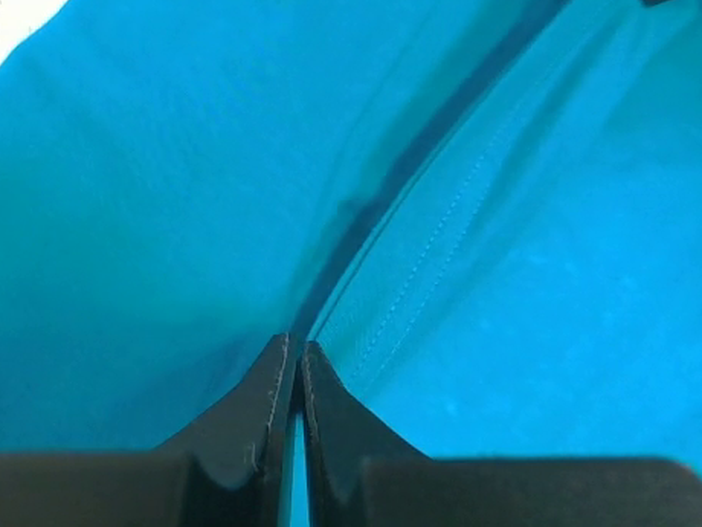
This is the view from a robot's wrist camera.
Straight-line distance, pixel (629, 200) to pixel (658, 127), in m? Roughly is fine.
Around 0.03 m, point to point.
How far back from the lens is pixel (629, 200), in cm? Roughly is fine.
I'd say 23 cm.
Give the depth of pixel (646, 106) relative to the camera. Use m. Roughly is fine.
About 0.23 m.
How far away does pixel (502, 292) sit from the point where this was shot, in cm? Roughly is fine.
Its depth is about 21 cm.
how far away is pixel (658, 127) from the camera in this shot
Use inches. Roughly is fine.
That's 9 in.
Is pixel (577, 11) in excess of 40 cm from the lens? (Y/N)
N.
